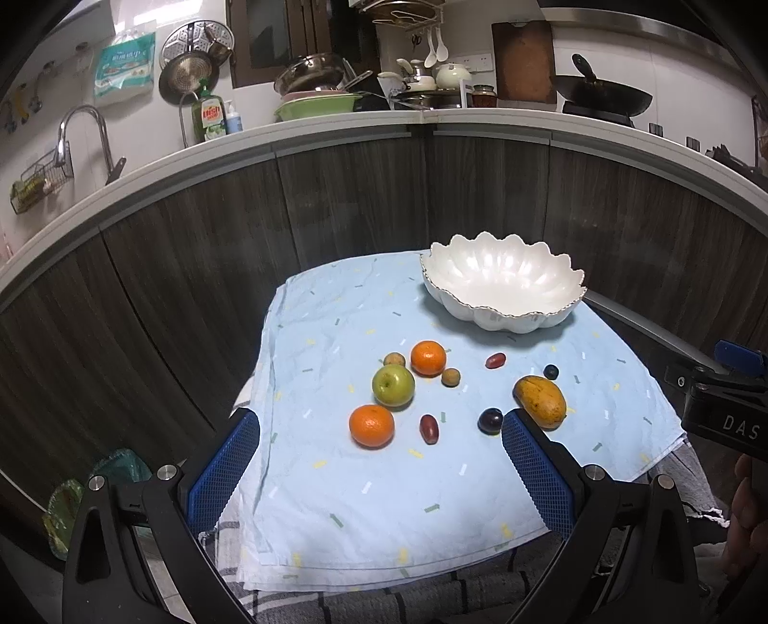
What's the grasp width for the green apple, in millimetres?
To fit around the green apple, the fingers should spread 48 millimeters.

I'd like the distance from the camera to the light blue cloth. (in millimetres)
From the lens, the light blue cloth is about 260 millimeters away.

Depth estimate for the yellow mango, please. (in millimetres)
The depth of the yellow mango is 275 millimeters.

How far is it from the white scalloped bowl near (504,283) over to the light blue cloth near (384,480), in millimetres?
Measured point to point, the white scalloped bowl and the light blue cloth are 418 millimeters apart.

